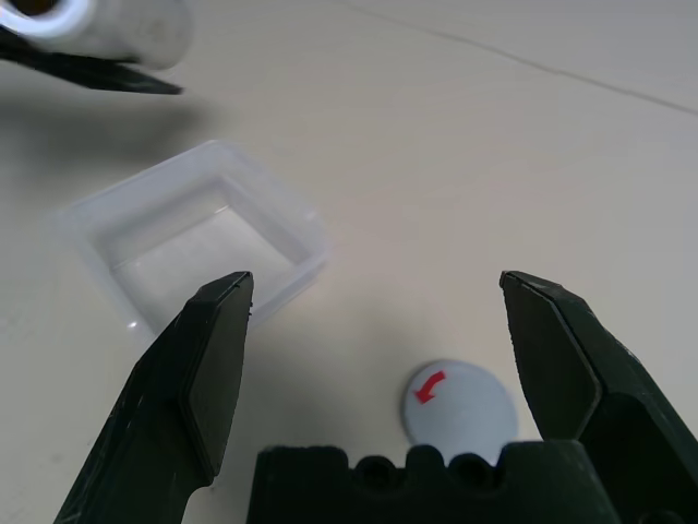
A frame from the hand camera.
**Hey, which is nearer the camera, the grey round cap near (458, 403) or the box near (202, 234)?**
grey round cap

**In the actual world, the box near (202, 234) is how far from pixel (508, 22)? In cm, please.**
44.4

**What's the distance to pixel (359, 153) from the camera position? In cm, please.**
32.5

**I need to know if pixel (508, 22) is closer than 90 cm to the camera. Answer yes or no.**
yes

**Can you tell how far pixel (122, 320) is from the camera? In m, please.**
0.230

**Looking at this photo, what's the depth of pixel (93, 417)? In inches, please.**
7.6

